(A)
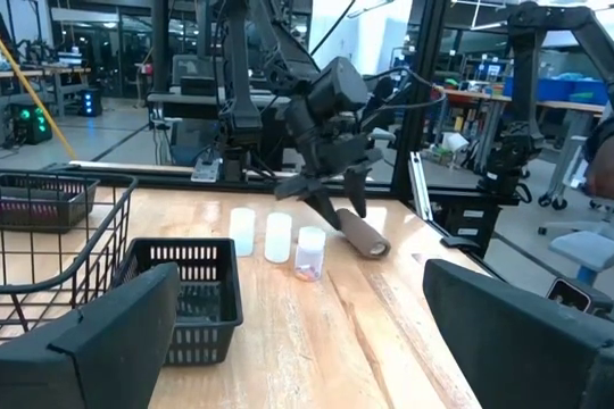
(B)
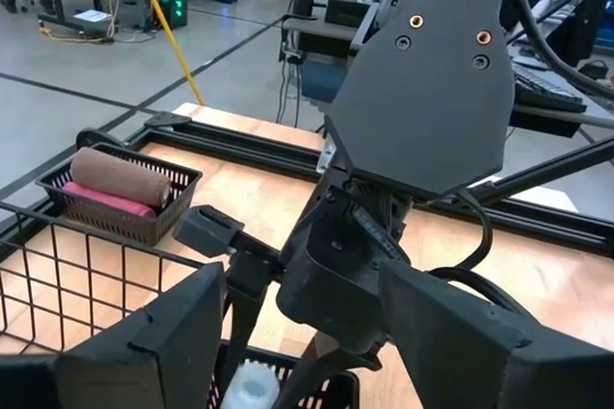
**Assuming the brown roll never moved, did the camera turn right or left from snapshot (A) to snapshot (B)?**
right

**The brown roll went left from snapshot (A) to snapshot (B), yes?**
yes

